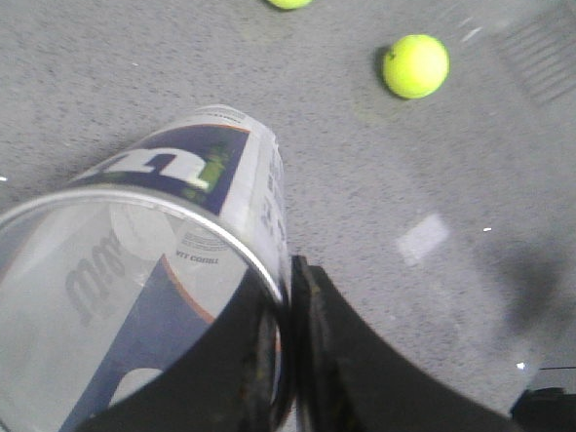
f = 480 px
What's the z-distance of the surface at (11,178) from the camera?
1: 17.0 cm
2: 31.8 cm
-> 2
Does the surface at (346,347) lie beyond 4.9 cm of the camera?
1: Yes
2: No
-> 1
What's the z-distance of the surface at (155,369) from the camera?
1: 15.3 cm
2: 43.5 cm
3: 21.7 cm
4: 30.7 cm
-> 1
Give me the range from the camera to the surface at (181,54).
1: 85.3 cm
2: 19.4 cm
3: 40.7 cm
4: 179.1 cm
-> 3
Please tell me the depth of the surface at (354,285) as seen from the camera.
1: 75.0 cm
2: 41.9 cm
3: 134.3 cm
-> 2
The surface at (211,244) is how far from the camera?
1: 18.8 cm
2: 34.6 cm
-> 1
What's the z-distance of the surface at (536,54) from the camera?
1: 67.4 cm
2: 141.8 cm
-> 1
